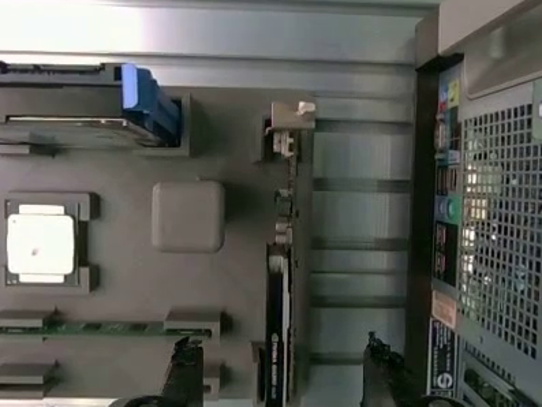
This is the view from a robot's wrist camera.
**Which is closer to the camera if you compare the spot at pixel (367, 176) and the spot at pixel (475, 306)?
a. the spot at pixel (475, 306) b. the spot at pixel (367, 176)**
a

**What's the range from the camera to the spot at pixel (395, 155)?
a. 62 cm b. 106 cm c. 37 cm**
c

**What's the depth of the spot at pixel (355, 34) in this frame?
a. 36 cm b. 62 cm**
a

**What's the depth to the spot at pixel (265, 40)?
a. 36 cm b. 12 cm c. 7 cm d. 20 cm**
a

